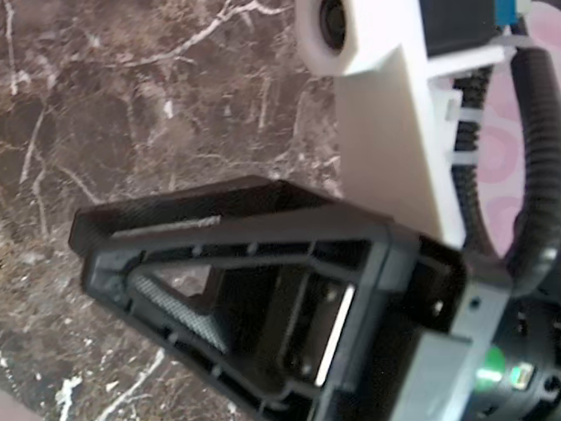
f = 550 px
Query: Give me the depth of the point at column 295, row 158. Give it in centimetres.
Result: The point at column 295, row 158 sits about 53.2cm away.
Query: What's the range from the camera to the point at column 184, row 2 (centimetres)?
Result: Estimated at 40.2cm.
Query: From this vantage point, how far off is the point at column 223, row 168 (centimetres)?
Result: 44.4cm from the camera.
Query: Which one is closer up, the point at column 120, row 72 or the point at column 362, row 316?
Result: Pretty sure it's the point at column 362, row 316.
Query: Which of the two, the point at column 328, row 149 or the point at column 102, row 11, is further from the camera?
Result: The point at column 328, row 149 sits farther back.
